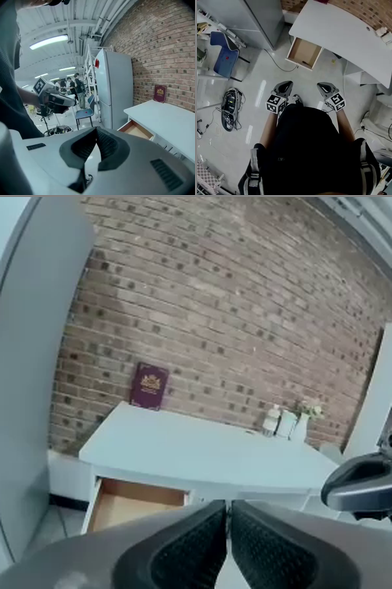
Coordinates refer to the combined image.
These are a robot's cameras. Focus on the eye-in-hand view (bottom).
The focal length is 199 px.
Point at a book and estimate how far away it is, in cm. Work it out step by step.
Position in the image: (150, 384)
Edge pixels: (131, 382), (164, 390)
Size in the image = sqrt((164 - 131)^2 + (390 - 382)^2) = 34 px
Actual size: about 17.2 cm
Depth = focal length * actual size / size in the image = 199 * 17.2 / 34 = 100.7 cm
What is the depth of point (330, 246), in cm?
111.6
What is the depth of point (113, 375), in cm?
93.4
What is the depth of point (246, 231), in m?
0.936
